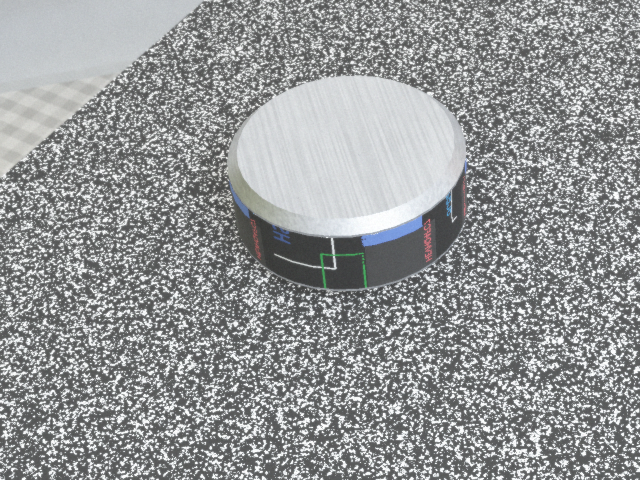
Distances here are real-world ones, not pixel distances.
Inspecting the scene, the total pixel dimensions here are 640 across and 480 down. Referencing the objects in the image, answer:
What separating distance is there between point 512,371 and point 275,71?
0.616ft

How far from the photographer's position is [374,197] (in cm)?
47.8

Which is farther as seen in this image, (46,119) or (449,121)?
(46,119)

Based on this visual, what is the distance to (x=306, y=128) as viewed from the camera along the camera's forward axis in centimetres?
50.7

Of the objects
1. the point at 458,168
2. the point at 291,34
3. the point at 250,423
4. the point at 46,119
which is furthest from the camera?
the point at 46,119

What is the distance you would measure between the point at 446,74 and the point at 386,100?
0.072 metres

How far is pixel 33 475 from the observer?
45.1 cm

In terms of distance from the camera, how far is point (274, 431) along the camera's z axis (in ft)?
1.493

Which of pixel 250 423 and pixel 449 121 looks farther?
pixel 449 121

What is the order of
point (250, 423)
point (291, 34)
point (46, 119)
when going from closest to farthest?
point (250, 423), point (291, 34), point (46, 119)

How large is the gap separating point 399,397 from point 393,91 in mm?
120

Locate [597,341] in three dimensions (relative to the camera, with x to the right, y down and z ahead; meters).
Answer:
(0.092, 0.034, 0.470)

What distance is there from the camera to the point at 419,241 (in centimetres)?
48.4

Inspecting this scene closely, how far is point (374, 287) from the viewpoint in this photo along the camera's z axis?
491mm

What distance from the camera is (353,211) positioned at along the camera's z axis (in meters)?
0.474

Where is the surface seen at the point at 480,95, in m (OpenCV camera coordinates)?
(0.064, -0.058, 0.567)

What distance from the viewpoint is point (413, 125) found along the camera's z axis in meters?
0.503

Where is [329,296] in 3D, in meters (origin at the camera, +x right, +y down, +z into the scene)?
(0.003, 0.020, 0.496)

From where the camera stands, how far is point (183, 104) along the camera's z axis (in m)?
0.580

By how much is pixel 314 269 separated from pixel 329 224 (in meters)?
0.021

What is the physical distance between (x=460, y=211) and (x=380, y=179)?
3.5 centimetres

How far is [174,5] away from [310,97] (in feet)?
4.390

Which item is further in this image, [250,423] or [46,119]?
[46,119]
